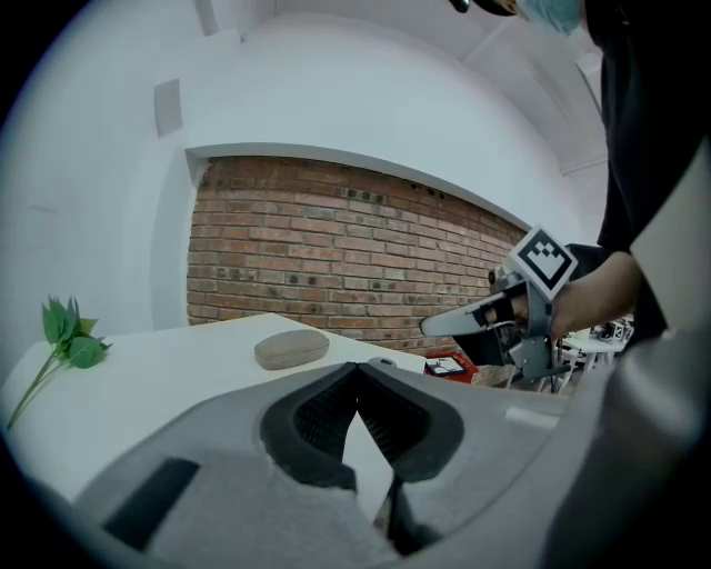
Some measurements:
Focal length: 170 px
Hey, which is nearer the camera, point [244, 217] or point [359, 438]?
point [359, 438]
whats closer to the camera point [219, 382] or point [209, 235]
point [219, 382]
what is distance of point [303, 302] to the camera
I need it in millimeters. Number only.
698
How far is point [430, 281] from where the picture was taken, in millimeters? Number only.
843
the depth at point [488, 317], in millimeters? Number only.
146
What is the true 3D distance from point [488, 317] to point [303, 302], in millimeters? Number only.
662
